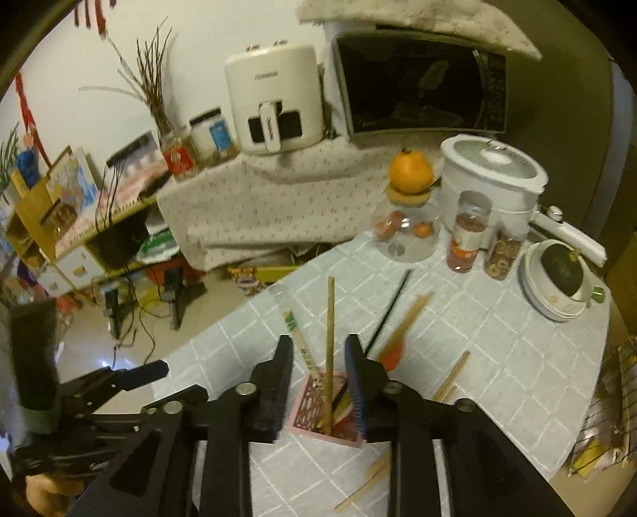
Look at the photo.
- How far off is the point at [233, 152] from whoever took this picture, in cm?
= 56.2
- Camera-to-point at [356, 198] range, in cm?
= 63.6
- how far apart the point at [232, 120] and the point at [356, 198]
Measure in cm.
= 41.4
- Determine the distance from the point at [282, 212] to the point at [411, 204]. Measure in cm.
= 38.1
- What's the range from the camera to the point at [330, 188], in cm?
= 62.1
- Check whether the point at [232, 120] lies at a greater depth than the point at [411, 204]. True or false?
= True
